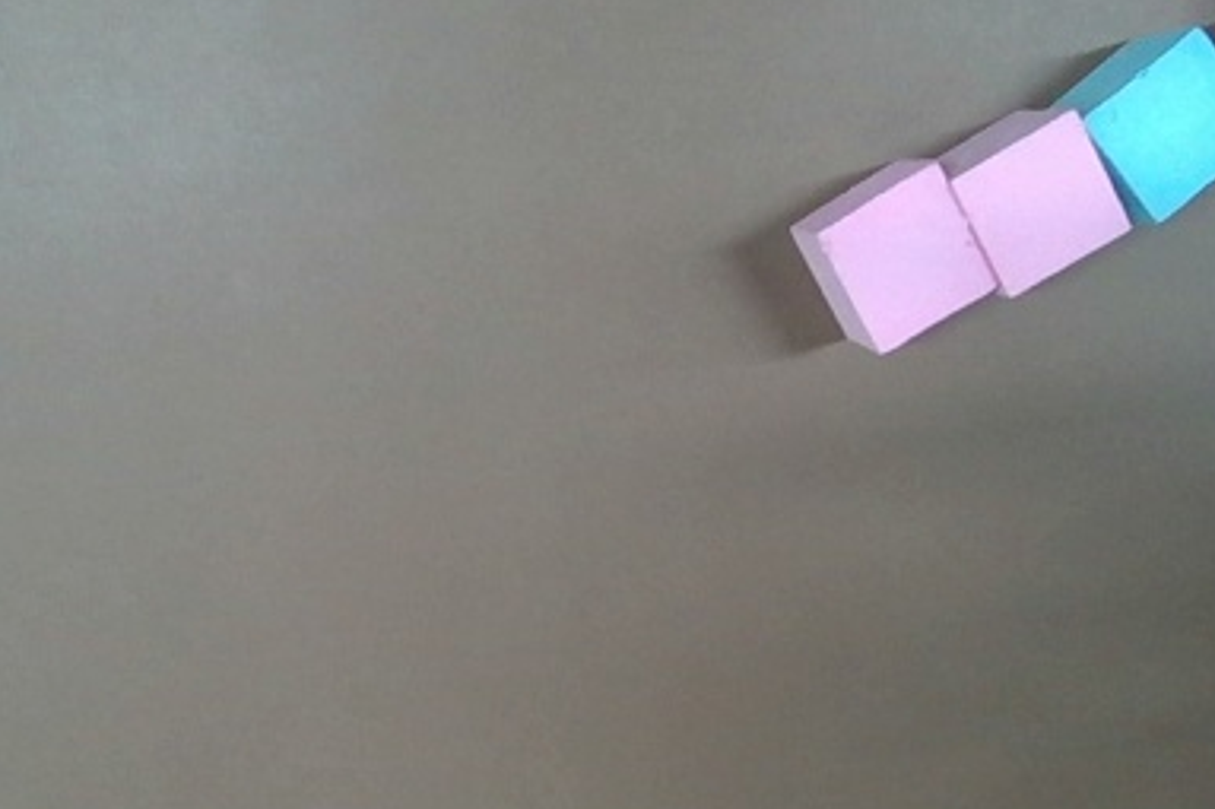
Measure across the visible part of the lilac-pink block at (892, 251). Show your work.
Actual size ≈ 7.0 cm
Edge pixels: (858, 186), (933, 326)
Size in the image = √((933 - 858)² + (326 - 186)²) = 159 px
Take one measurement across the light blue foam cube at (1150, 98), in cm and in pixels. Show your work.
Actual size ≈ 7.2 cm
Edge pixels: (1118, 53), (1210, 181)
Size in the image = √((1210 - 1118)² + (181 - 53)²) = 158 px
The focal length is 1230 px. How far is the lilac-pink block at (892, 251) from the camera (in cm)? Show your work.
Depth = focal length · actual size / size in the image = 1230 · 7.0 / 159 = 54.2 cm
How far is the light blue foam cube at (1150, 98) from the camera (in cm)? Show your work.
Depth = focal length · actual size / size in the image = 1230 · 7.2 / 158 = 56.1 cm
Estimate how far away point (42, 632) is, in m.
0.644
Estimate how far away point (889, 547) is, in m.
0.632
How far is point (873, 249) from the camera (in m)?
0.538
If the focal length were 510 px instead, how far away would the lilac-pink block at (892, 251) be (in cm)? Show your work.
Depth = focal length · actual size / size in the image = 510 · 7.0 / 159 = 22.5 cm
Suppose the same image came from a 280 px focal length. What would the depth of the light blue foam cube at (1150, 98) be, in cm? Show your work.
Depth = focal length · actual size / size in the image = 280 · 7.2 / 158 = 12.8 cm
